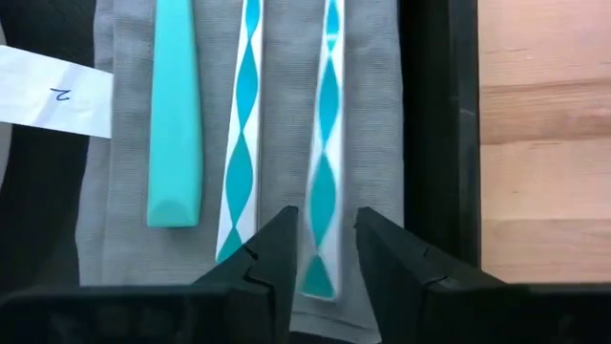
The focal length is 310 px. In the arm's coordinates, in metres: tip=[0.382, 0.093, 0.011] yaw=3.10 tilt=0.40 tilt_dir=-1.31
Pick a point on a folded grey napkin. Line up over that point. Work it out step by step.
Folded grey napkin: at (371, 114)
Where the gripper would land: (334, 221)
Offset right in the image ≈ 0.014 m
Offset up in the image ≈ 0.041 m
Image right, in the arm's axes = (cos(yaw), sin(yaw)) = (cos(3.10), sin(3.10)) = (-0.999, 0.042)
Image up, in the arm's axes = (-sin(yaw), cos(yaw)) = (-0.042, -0.999)
Move = offset right · image right + offset up · image up = 0.014 · (-0.999, 0.042) + 0.041 · (-0.042, -0.999) = (-0.016, -0.040) m
Target = tip + move = (0.382, 0.093) + (-0.016, -0.040) = (0.366, 0.053) m
Distance to move = √((-0.016)² + (-0.040)²) = 0.043 m
Lined up already (within 0.02 m)? 0.043 ≥ 0.02, so no
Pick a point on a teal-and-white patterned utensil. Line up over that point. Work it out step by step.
Teal-and-white patterned utensil: at (321, 182)
Where the gripper would land: (334, 221)
Offset right in the image ≈ -0.005 m
Offset up in the image ≈ 0.015 m
Image right, in the arm's axes = (cos(yaw), sin(yaw)) = (cos(3.10), sin(3.10)) = (-0.999, 0.042)
Image up, in the arm's axes = (-sin(yaw), cos(yaw)) = (-0.042, -0.999)
Move = offset right · image right + offset up · image up = -0.005 · (-0.999, 0.042) + 0.015 · (-0.042, -0.999) = (0.004, -0.015) m
Target = tip + move = (0.382, 0.093) + (0.004, -0.015) = (0.386, 0.078) m
Distance to move = √(0.004² + (-0.015)²) = 0.016 m
Lined up already (within 0.02 m)? 0.016 < 0.02, so yes
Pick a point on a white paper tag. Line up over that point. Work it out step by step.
White paper tag: at (52, 91)
Where the gripper would land: (334, 221)
Offset right in the image ≈ -0.104 m
Offset up in the image ≈ 0.049 m
Image right, in the arm's axes = (cos(yaw), sin(yaw)) = (cos(3.10), sin(3.10)) = (-0.999, 0.042)
Image up, in the arm's axes = (-sin(yaw), cos(yaw)) = (-0.042, -0.999)
Move = offset right · image right + offset up · image up = -0.104 · (-0.999, 0.042) + 0.049 · (-0.042, -0.999) = (0.102, -0.053) m
Target = tip + move = (0.382, 0.093) + (0.102, -0.053) = (0.484, 0.040) m
Distance to move = √(0.102² + (-0.053)²) = 0.115 m
Lined up already (within 0.02 m)? 0.115 ≥ 0.02, so no
